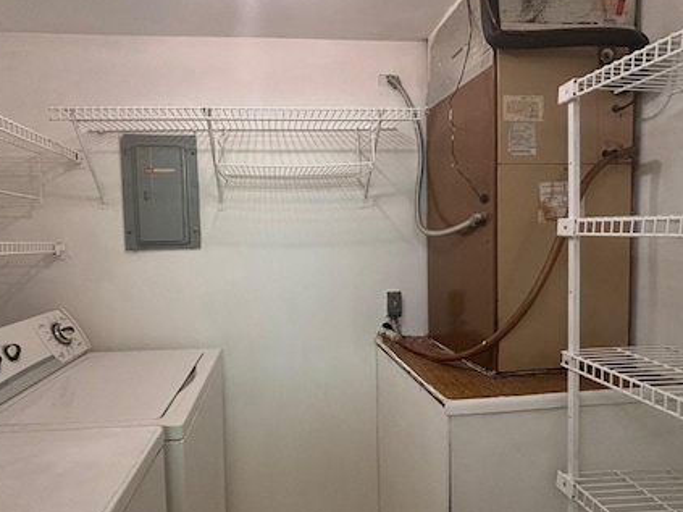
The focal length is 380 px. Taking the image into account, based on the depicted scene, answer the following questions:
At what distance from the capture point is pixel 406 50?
6.14ft

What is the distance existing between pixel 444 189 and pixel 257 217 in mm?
836

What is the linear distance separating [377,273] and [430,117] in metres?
0.76

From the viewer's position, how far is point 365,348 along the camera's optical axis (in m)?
1.86

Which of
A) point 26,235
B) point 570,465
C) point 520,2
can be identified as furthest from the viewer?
point 26,235

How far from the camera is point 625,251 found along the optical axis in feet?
4.66

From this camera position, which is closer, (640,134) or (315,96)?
(640,134)

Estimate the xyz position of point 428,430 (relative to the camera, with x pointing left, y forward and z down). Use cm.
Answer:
(-26, 122, 55)

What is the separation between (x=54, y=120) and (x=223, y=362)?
4.27 feet

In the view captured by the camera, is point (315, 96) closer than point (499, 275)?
No

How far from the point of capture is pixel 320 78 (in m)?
1.81

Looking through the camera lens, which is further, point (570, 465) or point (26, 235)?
point (26, 235)

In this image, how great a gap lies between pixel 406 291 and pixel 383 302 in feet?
0.41

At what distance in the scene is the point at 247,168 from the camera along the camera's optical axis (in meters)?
1.73

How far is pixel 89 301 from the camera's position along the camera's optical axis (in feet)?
5.46

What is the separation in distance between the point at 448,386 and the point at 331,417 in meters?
0.80

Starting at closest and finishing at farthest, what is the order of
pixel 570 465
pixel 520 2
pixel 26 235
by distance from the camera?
pixel 570 465, pixel 520 2, pixel 26 235

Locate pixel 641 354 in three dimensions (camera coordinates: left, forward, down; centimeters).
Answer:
(-88, 122, 30)

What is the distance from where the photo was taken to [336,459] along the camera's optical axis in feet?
5.98

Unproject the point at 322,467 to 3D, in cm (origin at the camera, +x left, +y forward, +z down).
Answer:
(10, 181, 101)

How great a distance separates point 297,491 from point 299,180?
57.9 inches

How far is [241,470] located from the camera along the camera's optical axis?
5.74 ft

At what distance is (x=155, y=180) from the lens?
1.67 metres
